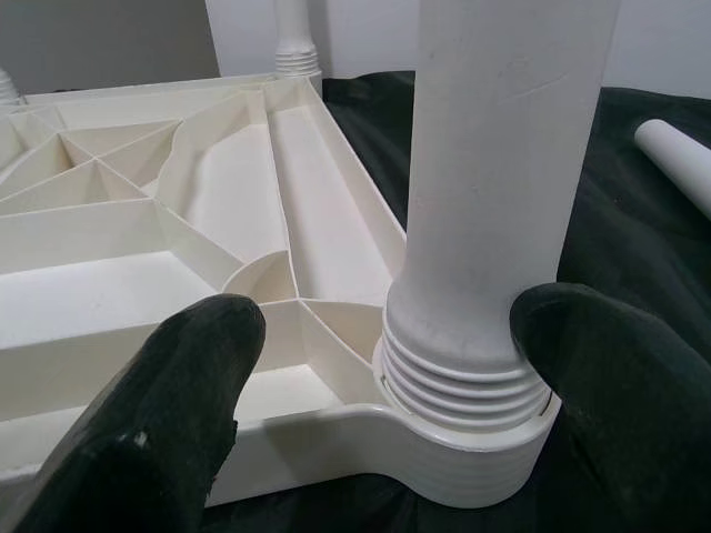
If I'm looking through this camera, how far away is pixel (601,351)?
A: 75 mm
B: 40 mm
A
What distance separates pixel (500,327) from the camera?
A: 48 mm
B: 100 mm
C: 23 mm
D: 11 mm
B
Now find how far pixel (177,328) is from pixel (601,351).
A: 72 mm
B: 36 mm
C: 9 mm
D: 18 mm
A
